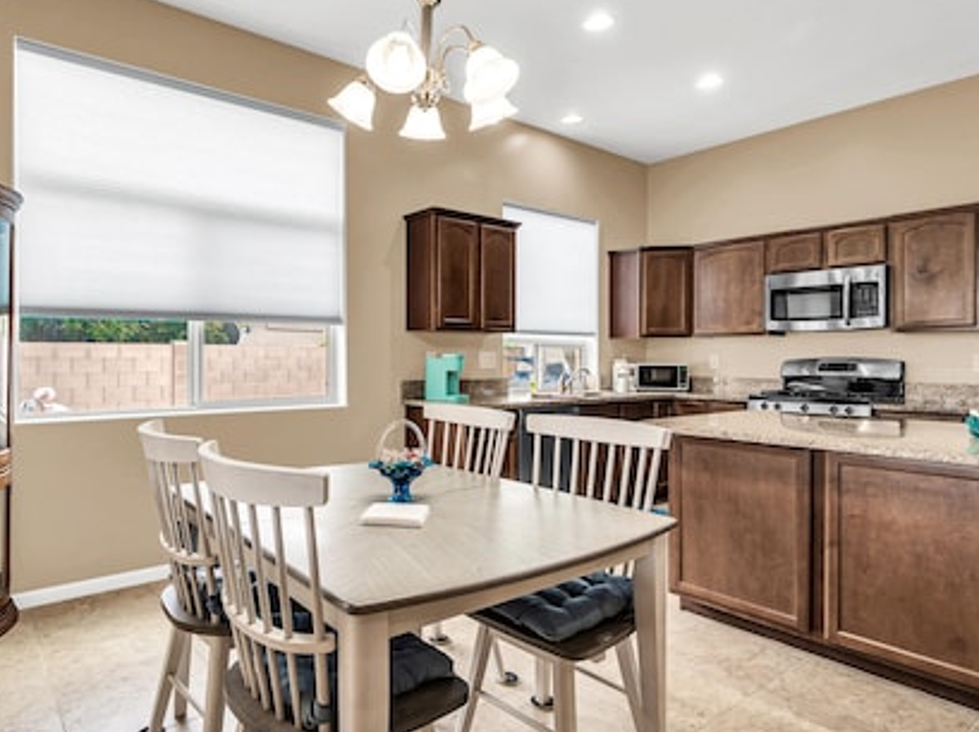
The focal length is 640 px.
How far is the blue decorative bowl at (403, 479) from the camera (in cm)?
197.3
